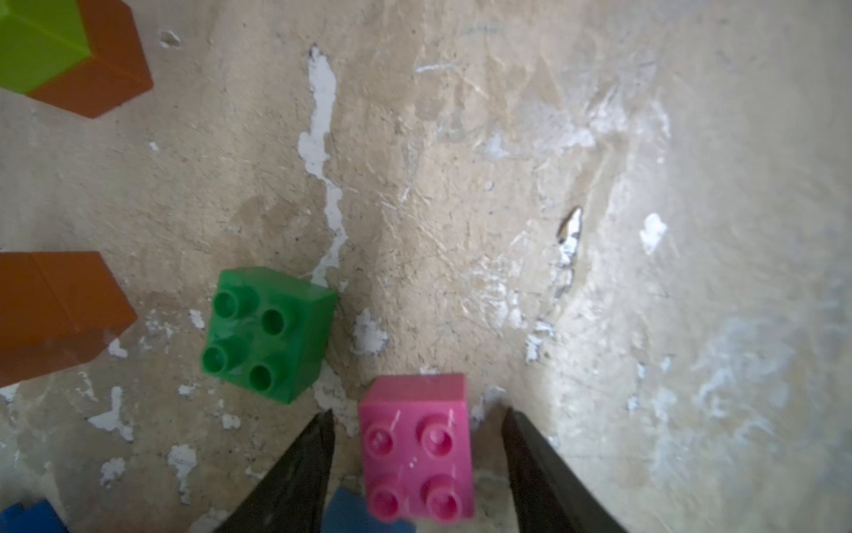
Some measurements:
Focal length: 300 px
In a horizontally flipped print of this photo, which half, right or left, should you tell a friend to check for the green brick at 267,332? Answer in JSON.

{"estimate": "right"}

If the robot's rightward approach in the camera view was meant to end in line with the green brick at 267,332, which error did it make, stopped short or overshot? Answer in JSON.

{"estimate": "overshot"}

Rotate this image 180 degrees: would the blue brick at 343,510 then appear lower than the green brick at 267,332? Answer in JSON.

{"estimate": "no"}

